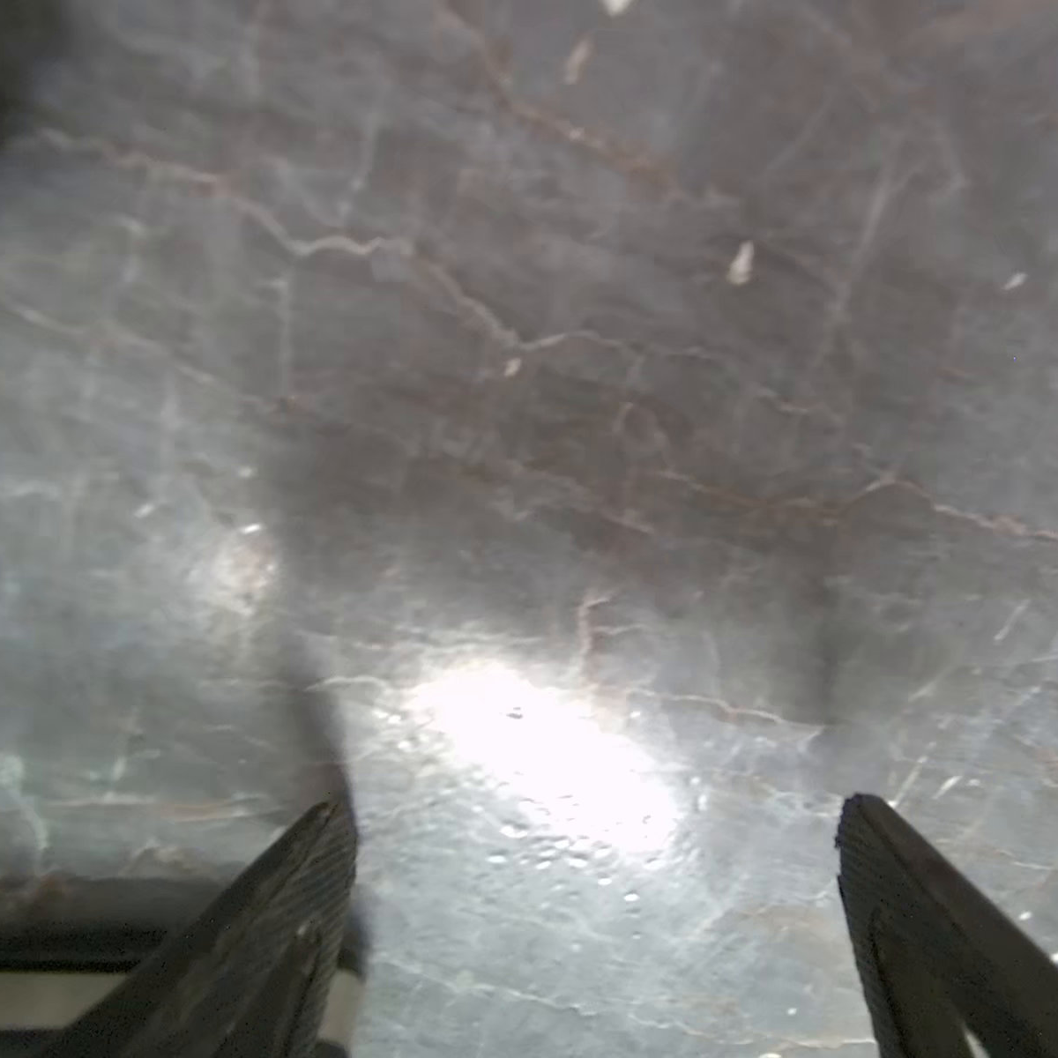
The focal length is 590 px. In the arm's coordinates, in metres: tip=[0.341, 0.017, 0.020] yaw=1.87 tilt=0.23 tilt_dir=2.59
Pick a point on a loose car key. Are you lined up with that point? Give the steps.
Loose car key: at (26, 990)
Going straight down, the gripper lands at: (589, 801)
Error right in the picture ≈ -0.086 m
Error up in the picture ≈ -0.015 m
Picture right, in the arm's axes = (cos(yaw), sin(yaw)) = (cos(1.87), sin(1.87)) = (-0.295, 0.956)
Picture up, in the arm's axes = (-sin(yaw), cos(yaw)) = (-0.956, -0.295)
Move = error right × picture right + error up × picture up = -0.086 × (-0.295, 0.956) + (-0.015) × (-0.956, -0.295) = (0.040, -0.078) m
Goal = tip + move = (0.341, 0.017) + (0.040, -0.078) = (0.381, -0.061) m
Length of the move = √(0.040² + (-0.078)²) = 0.088 m
Lined up (within 0.02 m)? 0.088 ≥ 0.02, so no
